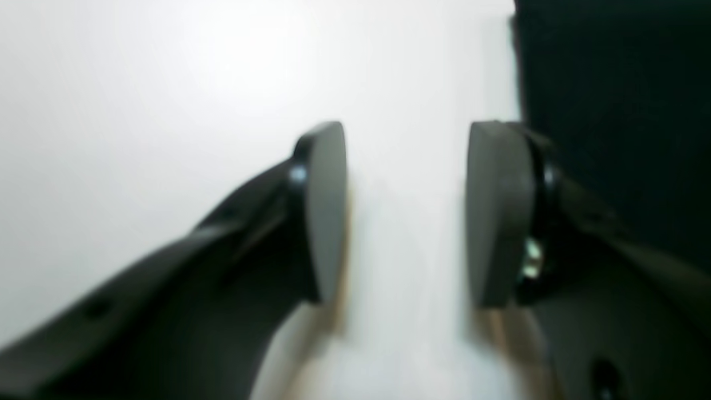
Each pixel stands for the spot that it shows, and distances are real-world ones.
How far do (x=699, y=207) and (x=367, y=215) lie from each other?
0.103 m

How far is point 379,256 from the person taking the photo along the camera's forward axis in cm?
12.4

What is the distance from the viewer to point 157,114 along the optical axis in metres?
0.126

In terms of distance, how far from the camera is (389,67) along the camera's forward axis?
13.0 centimetres

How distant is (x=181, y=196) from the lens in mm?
124

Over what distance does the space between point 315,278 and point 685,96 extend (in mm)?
131

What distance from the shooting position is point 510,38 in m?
0.133

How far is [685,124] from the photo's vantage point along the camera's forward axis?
0.412 ft

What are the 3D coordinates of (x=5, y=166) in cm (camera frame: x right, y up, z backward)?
(-9.1, 0.9, -12.5)

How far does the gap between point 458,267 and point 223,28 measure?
0.318 ft

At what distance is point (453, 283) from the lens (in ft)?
0.406

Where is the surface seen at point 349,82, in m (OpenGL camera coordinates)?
(-0.001, 0.035, -0.129)

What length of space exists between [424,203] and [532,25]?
67mm

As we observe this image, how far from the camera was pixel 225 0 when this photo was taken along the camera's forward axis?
0.130 meters

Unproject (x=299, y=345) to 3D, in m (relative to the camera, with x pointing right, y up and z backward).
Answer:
(-0.014, -0.039, -0.122)

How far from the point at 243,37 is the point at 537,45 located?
89 mm

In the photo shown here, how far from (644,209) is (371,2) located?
0.343 feet

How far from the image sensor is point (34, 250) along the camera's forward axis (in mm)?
123
